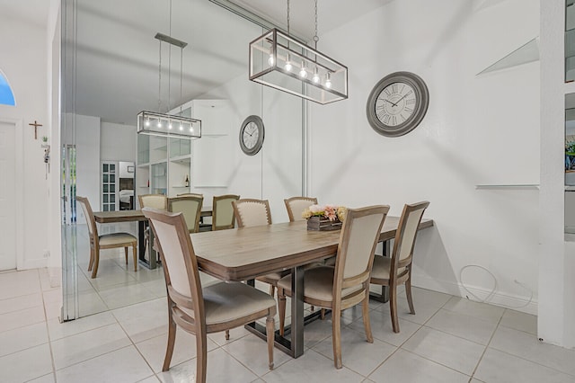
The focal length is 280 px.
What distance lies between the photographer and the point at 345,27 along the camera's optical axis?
12.6 ft

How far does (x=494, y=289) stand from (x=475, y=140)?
145 centimetres

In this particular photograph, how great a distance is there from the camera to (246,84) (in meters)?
3.77

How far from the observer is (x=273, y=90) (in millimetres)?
4047

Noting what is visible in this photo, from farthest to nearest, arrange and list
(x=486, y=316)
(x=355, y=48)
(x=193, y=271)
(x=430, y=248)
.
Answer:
(x=355, y=48) > (x=430, y=248) > (x=486, y=316) > (x=193, y=271)

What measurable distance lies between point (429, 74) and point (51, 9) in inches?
165

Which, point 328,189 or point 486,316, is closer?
point 486,316

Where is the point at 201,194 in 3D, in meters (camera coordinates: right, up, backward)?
(-0.96, -0.04, -3.16)

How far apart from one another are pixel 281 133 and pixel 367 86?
1.32m

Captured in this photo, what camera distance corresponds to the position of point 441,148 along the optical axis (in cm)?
300

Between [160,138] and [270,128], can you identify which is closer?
[160,138]

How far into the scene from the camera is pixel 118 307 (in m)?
2.55

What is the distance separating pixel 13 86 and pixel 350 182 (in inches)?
179

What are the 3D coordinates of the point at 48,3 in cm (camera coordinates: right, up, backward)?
(-280, 220, -331)

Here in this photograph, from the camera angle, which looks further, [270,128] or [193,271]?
[270,128]

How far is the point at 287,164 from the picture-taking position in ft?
13.6

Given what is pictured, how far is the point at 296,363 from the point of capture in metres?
1.77

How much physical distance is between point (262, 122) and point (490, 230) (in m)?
2.88

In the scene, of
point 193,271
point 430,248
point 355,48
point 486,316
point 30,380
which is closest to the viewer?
point 193,271

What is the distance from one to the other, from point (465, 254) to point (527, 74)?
175cm

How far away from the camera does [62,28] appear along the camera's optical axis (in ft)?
7.63

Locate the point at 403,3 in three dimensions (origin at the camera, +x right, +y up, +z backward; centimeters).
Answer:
(134, 217, -325)

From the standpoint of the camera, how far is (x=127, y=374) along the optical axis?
1.66 metres
